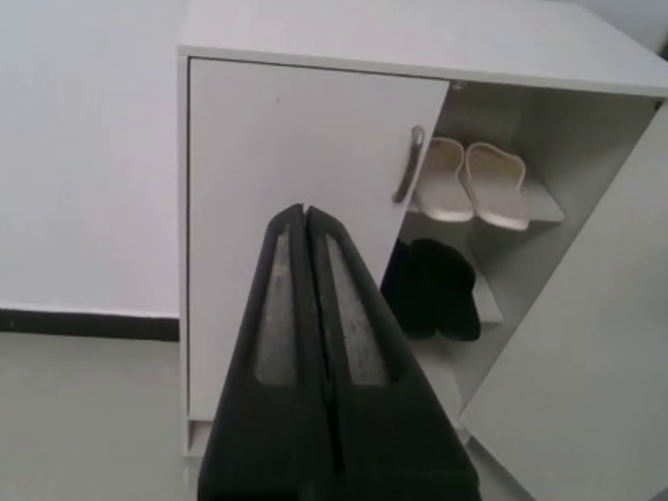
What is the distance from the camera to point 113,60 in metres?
0.684

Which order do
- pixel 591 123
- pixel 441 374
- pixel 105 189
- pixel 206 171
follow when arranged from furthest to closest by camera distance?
pixel 441 374 → pixel 105 189 → pixel 591 123 → pixel 206 171

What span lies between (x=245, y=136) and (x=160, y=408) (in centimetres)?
67.7

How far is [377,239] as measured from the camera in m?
0.603

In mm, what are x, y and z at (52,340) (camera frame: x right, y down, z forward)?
(-577, 185, 1008)

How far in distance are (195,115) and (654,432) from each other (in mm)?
641

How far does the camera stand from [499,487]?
3.358ft

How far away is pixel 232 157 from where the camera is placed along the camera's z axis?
0.496m

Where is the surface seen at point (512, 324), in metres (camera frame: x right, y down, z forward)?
(0.256, 0.108, 0.811)

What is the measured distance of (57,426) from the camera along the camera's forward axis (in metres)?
0.897

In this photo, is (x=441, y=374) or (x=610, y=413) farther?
(x=441, y=374)

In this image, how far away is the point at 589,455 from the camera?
75.5 centimetres

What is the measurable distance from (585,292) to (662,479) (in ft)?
0.795

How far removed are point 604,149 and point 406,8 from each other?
280mm

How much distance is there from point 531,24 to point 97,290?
825 mm

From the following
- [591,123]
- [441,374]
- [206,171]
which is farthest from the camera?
[441,374]

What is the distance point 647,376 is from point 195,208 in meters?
0.553

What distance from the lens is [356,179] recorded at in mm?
542

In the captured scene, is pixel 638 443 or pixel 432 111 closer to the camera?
pixel 432 111

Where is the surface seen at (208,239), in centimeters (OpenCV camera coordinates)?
(-13.7, -1.2, 55.8)

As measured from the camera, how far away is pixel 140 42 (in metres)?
0.675

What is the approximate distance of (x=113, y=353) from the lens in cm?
101.8

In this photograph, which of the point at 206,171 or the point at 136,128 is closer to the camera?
the point at 206,171
